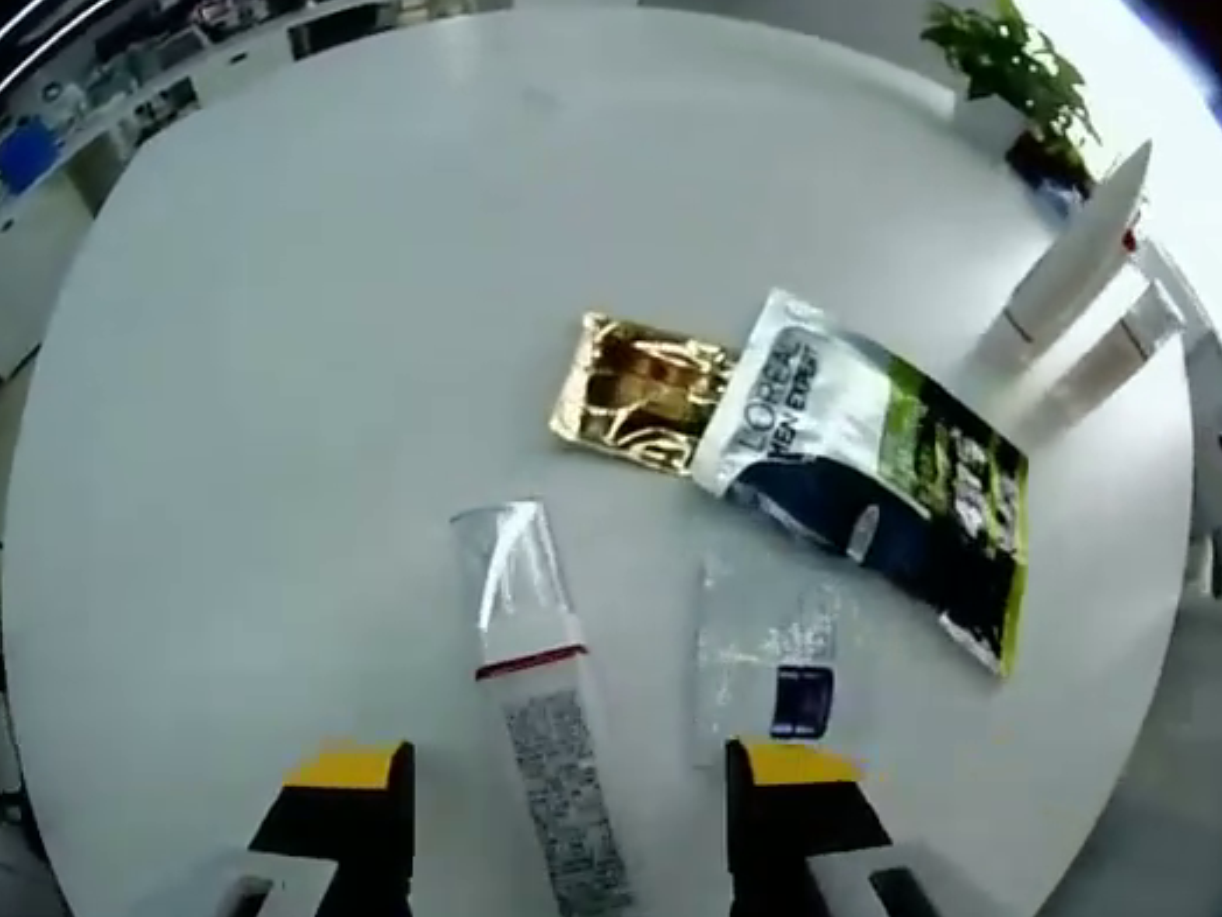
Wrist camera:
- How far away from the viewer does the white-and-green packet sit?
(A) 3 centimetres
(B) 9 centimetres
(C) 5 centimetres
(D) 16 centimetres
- D
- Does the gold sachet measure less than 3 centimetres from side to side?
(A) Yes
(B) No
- B
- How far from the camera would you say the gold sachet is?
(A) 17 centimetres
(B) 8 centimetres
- A
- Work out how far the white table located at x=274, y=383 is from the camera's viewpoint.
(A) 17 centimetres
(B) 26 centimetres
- A
